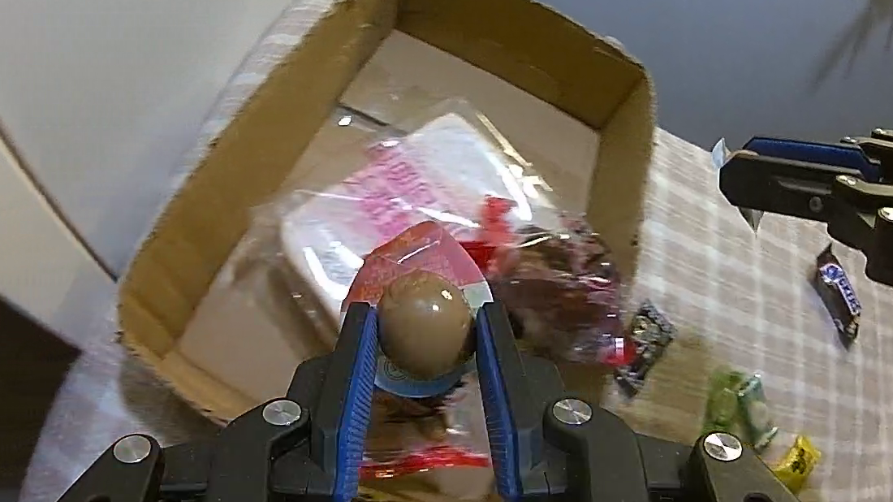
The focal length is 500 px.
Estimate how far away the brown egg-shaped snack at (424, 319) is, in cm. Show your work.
Physical size ≈ 2.7 cm
Opposite edges: (424, 270), (424, 379)
Apparent size = 379 − 270 = 109 px
Depth = focal length × physical size / apparent size = 500 × 2.7 / 109 = 12.4 cm
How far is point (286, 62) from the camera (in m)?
0.209
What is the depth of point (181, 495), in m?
0.063
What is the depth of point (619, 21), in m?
0.686
